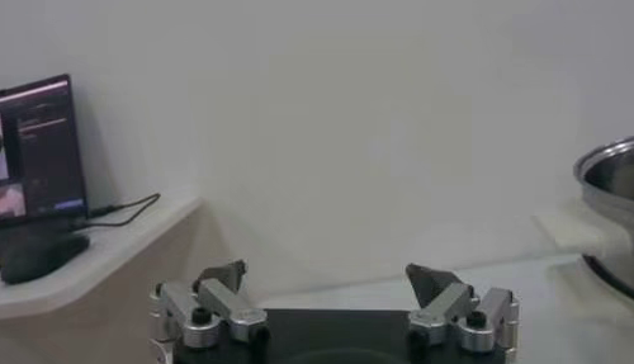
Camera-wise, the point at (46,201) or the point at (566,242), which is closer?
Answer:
point at (566,242)
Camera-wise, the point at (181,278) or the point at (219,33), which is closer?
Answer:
point at (219,33)
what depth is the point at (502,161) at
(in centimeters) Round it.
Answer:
65
